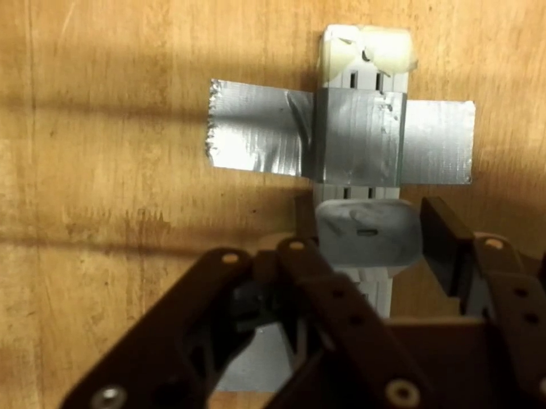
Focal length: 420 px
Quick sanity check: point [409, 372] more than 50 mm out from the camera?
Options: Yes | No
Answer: Yes
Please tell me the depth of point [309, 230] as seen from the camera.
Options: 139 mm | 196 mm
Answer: 139 mm
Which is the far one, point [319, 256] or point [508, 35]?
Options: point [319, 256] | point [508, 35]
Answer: point [508, 35]
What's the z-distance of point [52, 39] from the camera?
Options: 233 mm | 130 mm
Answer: 233 mm
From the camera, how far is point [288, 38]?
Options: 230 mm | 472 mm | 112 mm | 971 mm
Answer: 230 mm
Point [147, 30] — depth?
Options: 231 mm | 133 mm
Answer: 231 mm
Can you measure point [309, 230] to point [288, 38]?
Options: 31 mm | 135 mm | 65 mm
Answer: 135 mm
